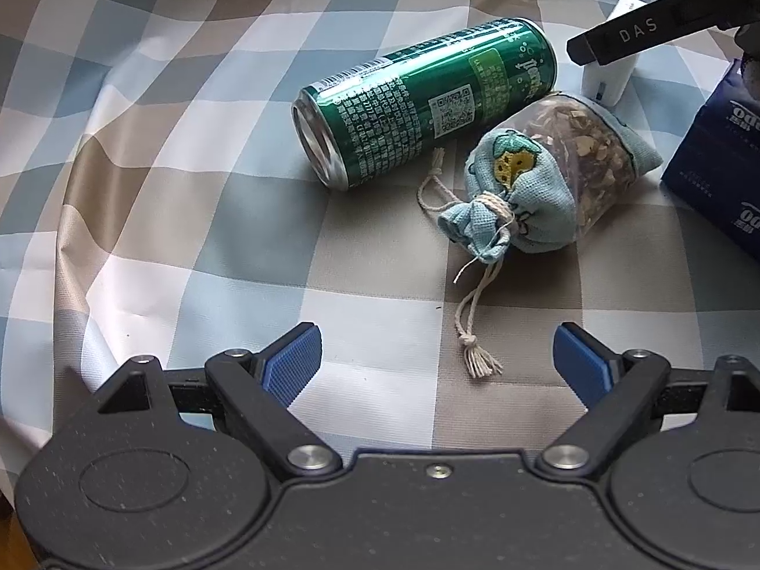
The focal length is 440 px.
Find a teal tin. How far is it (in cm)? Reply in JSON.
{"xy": [364, 121], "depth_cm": 19.1}
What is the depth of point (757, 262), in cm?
20.4
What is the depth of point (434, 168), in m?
0.228
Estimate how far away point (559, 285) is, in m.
0.197
